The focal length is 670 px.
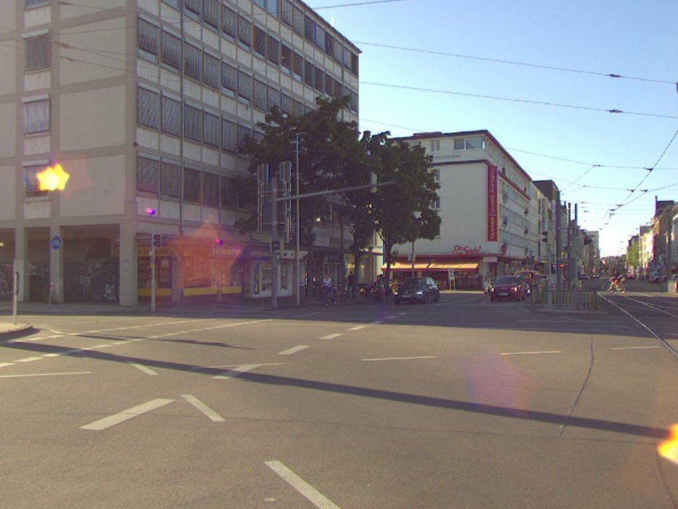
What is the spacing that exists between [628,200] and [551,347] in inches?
1208

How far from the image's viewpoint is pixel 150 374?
9.14 metres

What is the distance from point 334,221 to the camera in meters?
51.3

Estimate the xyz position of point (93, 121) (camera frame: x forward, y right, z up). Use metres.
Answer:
(30.71, -11.53, 5.99)

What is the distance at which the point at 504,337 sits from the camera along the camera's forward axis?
50.0 ft

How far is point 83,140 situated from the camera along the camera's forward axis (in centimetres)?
3086

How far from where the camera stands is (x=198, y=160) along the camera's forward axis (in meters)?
34.5

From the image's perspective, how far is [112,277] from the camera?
33.0 meters

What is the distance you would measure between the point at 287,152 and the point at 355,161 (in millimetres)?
4004

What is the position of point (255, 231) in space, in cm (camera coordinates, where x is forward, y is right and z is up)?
(4020, -509, 131)

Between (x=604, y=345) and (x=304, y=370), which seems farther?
(x=604, y=345)

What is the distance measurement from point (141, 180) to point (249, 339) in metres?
18.4

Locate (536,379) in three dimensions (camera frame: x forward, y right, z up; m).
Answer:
(9.28, 2.67, -1.63)

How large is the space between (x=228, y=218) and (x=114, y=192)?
27.2ft

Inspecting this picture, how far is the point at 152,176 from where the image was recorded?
3099cm

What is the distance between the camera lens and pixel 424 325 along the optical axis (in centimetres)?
1882

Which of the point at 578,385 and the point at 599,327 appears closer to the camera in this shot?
the point at 578,385

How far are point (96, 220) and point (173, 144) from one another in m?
5.30

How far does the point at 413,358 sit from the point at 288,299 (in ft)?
89.1

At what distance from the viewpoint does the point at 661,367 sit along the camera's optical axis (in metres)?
10.9

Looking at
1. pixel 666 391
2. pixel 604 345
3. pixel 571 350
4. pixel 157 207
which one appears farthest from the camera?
pixel 157 207

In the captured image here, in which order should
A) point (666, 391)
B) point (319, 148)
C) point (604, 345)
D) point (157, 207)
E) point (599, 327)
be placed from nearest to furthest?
point (666, 391) < point (604, 345) < point (599, 327) < point (157, 207) < point (319, 148)

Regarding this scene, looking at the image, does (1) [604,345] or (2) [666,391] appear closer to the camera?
(2) [666,391]
